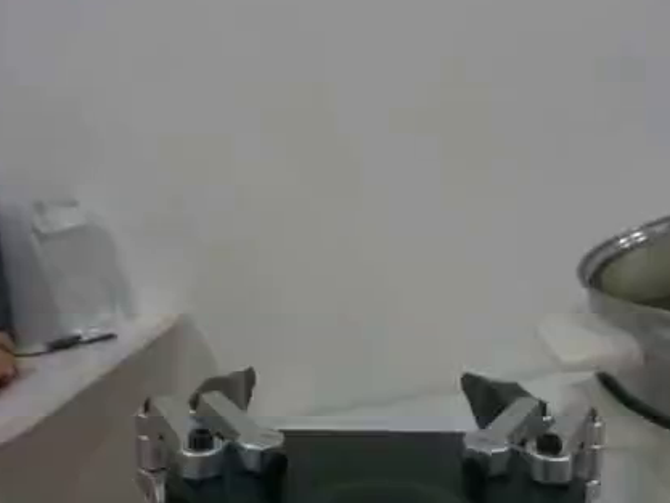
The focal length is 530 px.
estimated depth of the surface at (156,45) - 75 cm
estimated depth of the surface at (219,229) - 79 cm
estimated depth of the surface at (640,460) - 36 cm
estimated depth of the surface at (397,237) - 73 cm
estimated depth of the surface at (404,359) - 77 cm
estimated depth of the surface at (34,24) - 79 cm
